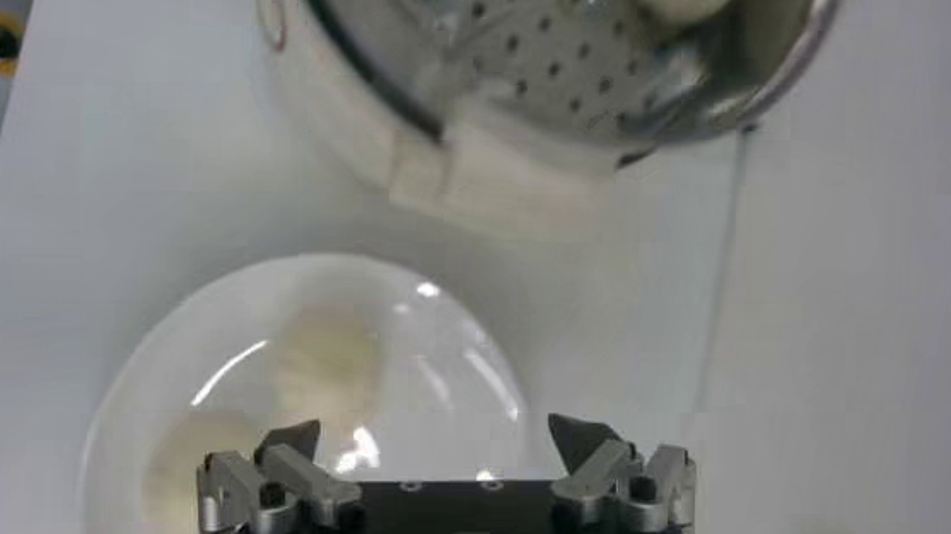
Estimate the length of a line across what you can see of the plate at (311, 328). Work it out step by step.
True size ≈ 28.7 cm
Edges: (82, 501), (478, 325)
Apparent size = √((478 - 82)² + (501 - 325)²) = 433 px
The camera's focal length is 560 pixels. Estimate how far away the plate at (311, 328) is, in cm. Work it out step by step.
Depth = focal length · true size / apparent size = 560 · 28.7 / 433 = 37.1 cm
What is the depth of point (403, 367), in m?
0.421
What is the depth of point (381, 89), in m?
0.267
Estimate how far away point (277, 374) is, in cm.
39.2
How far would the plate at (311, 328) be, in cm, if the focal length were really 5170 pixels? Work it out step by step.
Depth = focal length · true size / apparent size = 5170 · 28.7 / 433 = 342.7 cm
